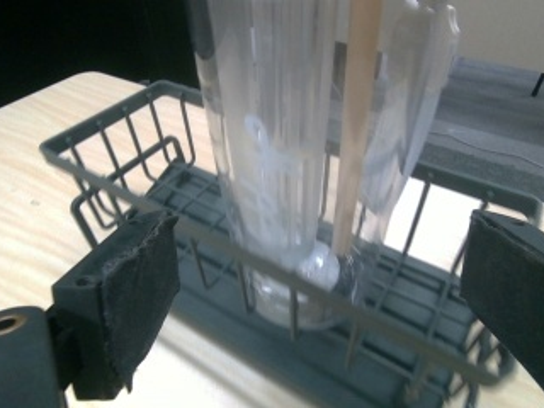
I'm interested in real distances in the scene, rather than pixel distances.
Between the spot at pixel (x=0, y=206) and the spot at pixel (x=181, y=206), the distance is 6.8 inches.
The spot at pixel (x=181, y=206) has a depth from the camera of 10.5 inches.
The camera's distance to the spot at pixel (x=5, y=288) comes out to 10.3 inches.
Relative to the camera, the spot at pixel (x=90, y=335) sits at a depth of 2.6 inches.
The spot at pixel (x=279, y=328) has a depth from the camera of 8.4 inches.
